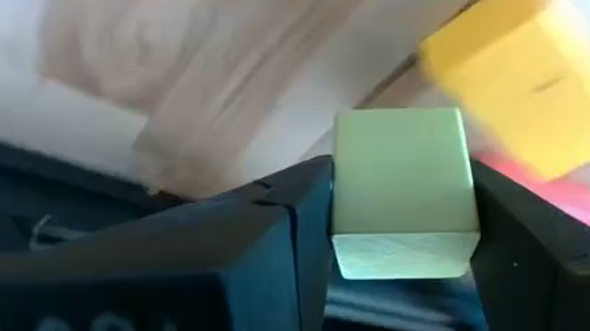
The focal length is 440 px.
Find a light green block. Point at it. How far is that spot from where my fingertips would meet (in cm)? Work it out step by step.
Where the fingertips would meet: pixel (396, 181), depth ≈ 11.0 cm
Light green block: pixel (403, 189), depth ≈ 9.3 cm
Ahead = object depth − fingertip depth = 9.3 − 11.0 = -1.7 cm
Right of the fingertips ≈ 0.0 cm
Down from the fingertips ≈ -0.1 cm
Distance = √(ahead² + right² + down²) = √((-1.7)² + 0.0² + (-0.1)²) = 1.7 cm
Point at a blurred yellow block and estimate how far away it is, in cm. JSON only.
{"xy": [534, 89], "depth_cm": 11.4}
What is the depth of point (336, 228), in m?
0.090
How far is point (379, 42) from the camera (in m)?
0.115
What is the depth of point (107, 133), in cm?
13.0
